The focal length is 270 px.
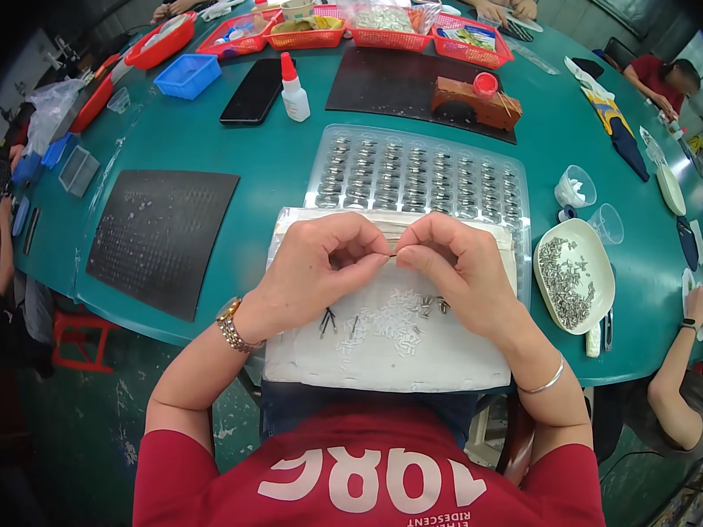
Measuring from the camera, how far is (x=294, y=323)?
210mm

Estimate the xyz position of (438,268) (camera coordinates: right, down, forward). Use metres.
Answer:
(0.070, 0.003, 0.212)

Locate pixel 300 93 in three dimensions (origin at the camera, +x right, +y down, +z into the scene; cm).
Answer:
(-7.2, -23.3, 31.2)

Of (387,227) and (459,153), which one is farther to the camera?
(459,153)

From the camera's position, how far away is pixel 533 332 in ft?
0.64

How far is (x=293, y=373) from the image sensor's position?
0.800 ft

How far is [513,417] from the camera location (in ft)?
1.00

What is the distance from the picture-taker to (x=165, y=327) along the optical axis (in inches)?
11.22

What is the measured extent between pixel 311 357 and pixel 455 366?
141 mm

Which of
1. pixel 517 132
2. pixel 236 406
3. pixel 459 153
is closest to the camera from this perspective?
pixel 459 153

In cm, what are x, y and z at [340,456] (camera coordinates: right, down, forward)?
(-1.3, 18.5, 21.2)

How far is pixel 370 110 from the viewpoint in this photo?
35.5 cm

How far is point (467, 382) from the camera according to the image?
0.23 metres

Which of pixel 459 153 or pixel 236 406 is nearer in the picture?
pixel 459 153

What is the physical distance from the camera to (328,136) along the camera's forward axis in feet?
1.04

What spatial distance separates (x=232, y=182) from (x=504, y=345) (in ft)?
1.21

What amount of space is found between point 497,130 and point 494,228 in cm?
20.4

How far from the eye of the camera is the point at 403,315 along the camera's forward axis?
0.25m

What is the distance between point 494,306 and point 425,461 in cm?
16.4

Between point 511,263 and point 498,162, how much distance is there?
0.459 ft

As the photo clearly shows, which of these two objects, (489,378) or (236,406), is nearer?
(489,378)

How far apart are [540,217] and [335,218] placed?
12.31 inches

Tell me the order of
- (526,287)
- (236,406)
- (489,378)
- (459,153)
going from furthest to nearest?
1. (236,406)
2. (459,153)
3. (526,287)
4. (489,378)
